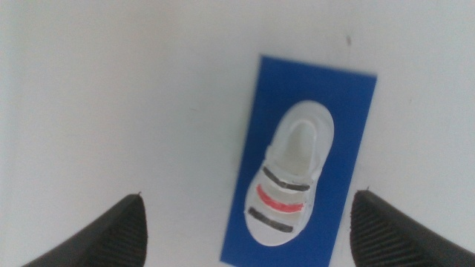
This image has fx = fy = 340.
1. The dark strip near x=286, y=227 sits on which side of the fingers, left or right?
right
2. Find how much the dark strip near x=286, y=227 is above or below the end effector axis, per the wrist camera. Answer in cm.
10.2 down
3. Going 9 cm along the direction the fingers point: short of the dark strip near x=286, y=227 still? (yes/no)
Yes
